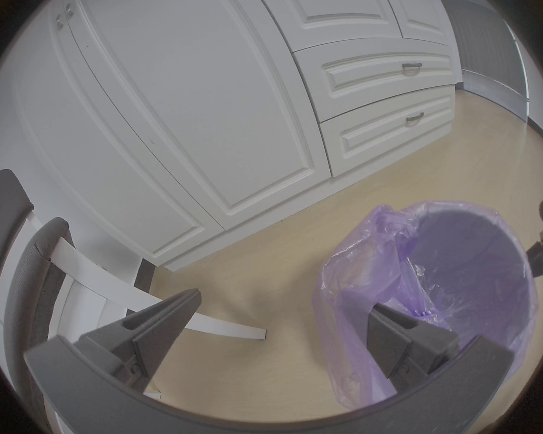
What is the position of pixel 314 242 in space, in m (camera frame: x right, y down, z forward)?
(0.130, 0.077, 0.450)

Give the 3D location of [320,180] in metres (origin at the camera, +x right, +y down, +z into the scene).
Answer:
(0.160, -0.118, 0.477)

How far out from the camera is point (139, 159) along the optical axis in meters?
0.30

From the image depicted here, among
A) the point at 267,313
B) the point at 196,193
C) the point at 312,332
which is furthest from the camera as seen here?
the point at 196,193

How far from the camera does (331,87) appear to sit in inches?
11.58

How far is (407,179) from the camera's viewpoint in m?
0.43

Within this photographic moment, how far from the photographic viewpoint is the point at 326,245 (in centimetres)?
42.6

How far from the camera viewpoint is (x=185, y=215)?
448 millimetres

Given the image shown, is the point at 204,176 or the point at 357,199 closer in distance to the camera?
the point at 204,176

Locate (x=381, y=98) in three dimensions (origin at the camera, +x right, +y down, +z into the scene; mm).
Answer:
(326, -350, 319)

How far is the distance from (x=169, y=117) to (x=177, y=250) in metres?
0.46

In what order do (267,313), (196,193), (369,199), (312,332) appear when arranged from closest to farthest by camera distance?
1. (312,332)
2. (267,313)
3. (196,193)
4. (369,199)

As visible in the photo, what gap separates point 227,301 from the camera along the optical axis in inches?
17.16

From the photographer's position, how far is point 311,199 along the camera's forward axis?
532 mm

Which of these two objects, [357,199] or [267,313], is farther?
[357,199]

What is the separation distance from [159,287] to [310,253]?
0.74 metres

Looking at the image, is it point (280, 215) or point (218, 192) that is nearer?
point (218, 192)

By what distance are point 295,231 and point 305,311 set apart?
255 mm

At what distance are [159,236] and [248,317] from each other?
0.41 meters

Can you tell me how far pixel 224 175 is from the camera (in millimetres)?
399

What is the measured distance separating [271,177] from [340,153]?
8.82 inches

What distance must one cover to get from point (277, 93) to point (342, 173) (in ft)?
1.04

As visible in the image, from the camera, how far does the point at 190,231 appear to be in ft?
1.62
